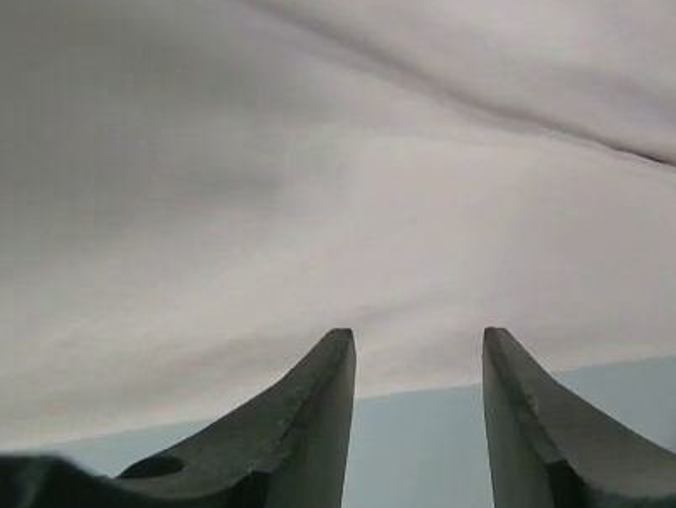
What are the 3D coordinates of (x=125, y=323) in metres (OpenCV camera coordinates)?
(-0.051, 0.017, 0.166)

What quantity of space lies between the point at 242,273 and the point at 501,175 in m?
0.09

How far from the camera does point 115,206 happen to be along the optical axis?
151 millimetres

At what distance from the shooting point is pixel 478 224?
0.22 metres

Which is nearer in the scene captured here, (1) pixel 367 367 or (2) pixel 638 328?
(1) pixel 367 367

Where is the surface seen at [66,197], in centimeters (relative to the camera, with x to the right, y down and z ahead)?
(-5.6, -1.2, 14.5)

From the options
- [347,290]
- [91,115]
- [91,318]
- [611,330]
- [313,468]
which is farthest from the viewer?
[611,330]

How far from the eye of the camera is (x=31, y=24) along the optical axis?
5.02 inches

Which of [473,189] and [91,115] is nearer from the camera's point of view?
[91,115]

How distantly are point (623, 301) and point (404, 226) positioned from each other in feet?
0.53

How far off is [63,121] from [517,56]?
12.5cm

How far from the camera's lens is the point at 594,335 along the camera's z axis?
1.007 ft

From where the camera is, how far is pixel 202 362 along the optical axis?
7.27 inches

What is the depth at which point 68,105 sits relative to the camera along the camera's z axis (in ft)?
0.45

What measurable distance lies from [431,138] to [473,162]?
2.1cm

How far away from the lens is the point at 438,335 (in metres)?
0.24

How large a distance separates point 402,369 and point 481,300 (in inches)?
1.54

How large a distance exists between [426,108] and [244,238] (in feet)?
0.20

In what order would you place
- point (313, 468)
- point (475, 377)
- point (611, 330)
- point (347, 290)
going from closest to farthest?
1. point (313, 468)
2. point (347, 290)
3. point (475, 377)
4. point (611, 330)

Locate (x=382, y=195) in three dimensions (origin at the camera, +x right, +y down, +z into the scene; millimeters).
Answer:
(13, -17, 191)

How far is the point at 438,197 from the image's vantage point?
0.20 meters

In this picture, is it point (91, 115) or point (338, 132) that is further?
point (338, 132)

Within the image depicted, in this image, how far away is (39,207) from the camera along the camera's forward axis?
14.3cm
